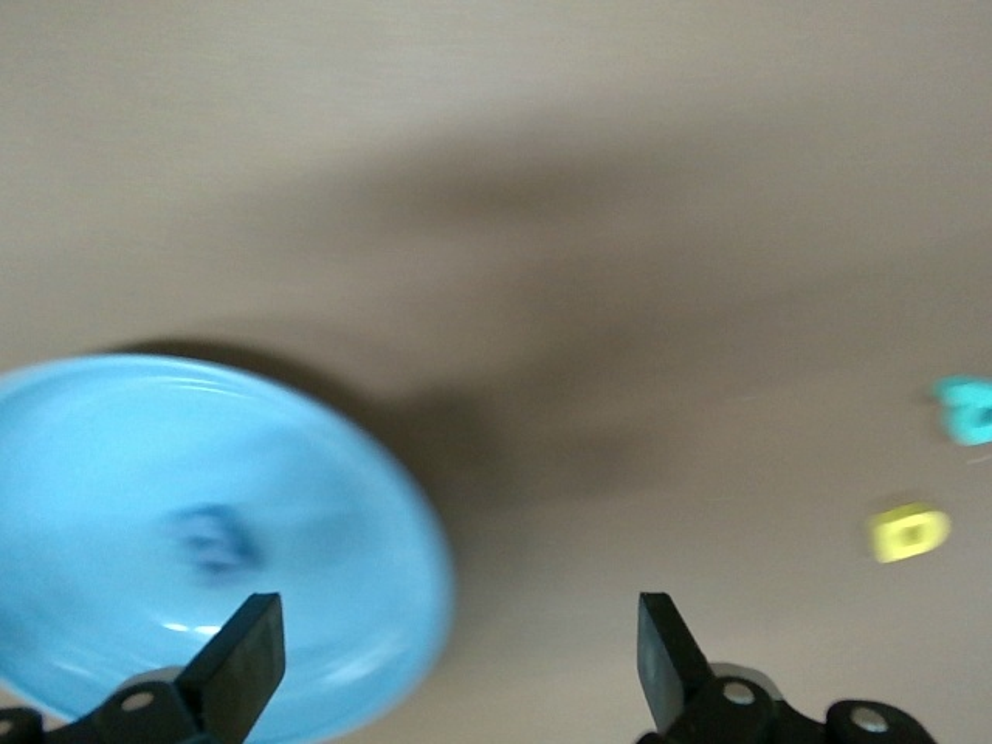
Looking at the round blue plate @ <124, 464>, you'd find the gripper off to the right in this shot.
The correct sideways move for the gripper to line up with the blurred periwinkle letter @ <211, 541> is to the left.
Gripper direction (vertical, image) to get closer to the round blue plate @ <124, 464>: up.
